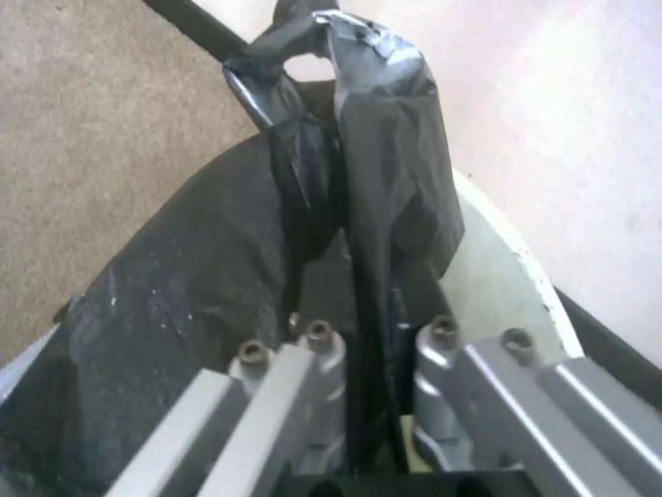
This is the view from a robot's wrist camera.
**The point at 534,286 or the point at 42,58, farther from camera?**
the point at 42,58

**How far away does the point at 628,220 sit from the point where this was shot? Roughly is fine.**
42 cm

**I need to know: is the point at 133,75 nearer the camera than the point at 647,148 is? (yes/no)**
no

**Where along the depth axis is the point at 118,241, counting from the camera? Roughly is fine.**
43 cm

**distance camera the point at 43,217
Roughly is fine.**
42 cm

